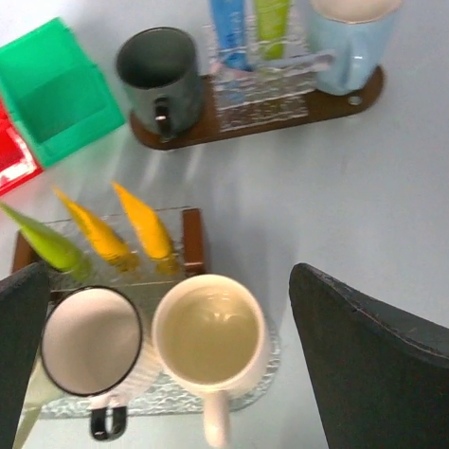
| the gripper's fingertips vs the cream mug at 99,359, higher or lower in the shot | Higher. |
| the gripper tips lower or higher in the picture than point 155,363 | Higher. |
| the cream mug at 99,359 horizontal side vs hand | Left. |
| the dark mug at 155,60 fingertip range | 38.1 cm. |
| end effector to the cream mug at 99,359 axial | 5.4 cm. |
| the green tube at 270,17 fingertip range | 35.8 cm. |
